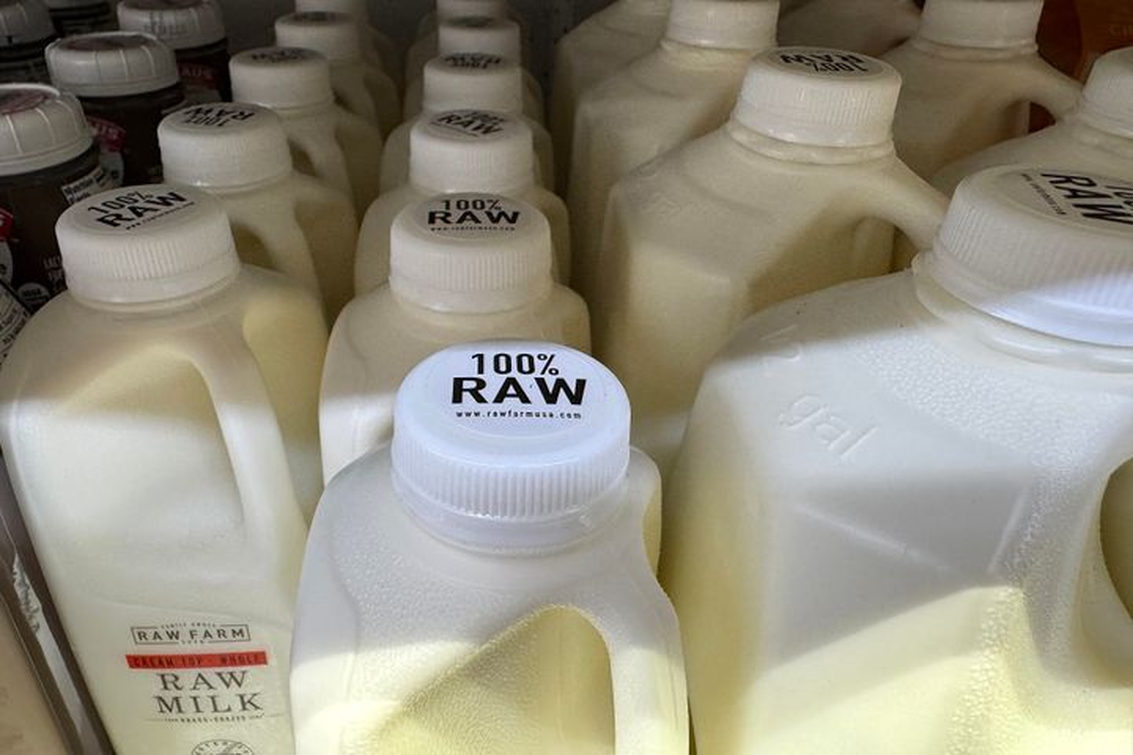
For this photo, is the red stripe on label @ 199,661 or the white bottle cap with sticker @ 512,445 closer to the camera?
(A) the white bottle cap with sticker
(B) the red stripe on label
(A)
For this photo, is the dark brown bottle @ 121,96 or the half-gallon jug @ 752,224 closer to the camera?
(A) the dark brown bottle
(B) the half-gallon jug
(B)
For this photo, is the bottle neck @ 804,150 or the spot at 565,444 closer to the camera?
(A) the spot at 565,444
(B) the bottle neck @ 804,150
(A)
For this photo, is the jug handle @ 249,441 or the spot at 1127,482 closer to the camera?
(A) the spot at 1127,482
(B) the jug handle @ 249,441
(A)
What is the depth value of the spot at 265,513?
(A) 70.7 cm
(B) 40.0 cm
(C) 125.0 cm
(B)
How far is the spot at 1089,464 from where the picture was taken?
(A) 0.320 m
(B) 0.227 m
(A)
